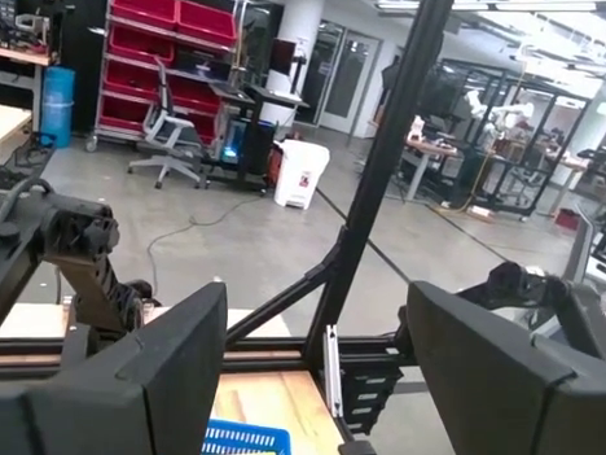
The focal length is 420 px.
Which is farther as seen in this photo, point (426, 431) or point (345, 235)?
point (426, 431)

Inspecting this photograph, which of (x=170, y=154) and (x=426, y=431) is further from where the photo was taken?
(x=170, y=154)

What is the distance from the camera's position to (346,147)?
5.579 m

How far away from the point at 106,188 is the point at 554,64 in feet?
17.032

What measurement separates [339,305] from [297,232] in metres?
2.872

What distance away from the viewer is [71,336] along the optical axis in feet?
2.151

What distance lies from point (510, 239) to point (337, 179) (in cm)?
211.5

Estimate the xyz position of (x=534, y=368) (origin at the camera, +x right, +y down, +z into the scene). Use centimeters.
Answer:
(3.5, 2.1, 6.4)

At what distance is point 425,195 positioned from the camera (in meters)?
5.645

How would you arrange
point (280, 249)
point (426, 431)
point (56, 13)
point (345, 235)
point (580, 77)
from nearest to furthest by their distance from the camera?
point (345, 235), point (426, 431), point (280, 249), point (56, 13), point (580, 77)

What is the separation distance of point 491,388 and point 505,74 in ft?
19.523

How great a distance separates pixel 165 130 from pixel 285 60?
4.113 feet

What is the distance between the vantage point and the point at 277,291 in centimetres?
266.3

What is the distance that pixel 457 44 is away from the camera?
530.4 cm

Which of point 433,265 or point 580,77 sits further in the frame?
point 580,77

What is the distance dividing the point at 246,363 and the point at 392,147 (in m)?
0.442

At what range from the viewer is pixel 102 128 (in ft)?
12.338

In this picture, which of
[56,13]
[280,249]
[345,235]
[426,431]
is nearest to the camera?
[345,235]

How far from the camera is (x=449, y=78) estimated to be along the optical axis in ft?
17.596

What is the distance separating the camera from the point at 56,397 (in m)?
0.037

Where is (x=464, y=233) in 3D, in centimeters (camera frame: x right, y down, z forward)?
(184.1, 7.4, 488.6)

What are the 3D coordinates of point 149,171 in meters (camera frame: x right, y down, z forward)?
(-1.462, -0.531, 3.921)

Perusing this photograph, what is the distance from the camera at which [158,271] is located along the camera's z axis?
8.056ft
